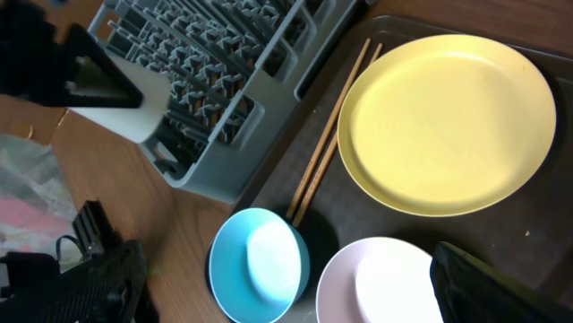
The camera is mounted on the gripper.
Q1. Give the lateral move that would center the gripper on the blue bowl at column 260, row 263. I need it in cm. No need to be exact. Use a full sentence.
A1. The left/right gap between the gripper fingers and the blue bowl at column 260, row 263 measures 3 cm to the left.

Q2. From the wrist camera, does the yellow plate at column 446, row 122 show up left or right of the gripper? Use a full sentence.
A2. To grasp the yellow plate at column 446, row 122, the jaws have to slide right.

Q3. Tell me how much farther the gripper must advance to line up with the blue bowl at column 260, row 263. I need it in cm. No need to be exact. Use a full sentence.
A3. Looking down the gripper's axis, the fingertips are behind the blue bowl at column 260, row 263 by 20 cm.

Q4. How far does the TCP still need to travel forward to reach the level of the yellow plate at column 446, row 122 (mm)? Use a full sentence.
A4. To be level with the yellow plate at column 446, row 122, the gripper must still advance 208 mm.

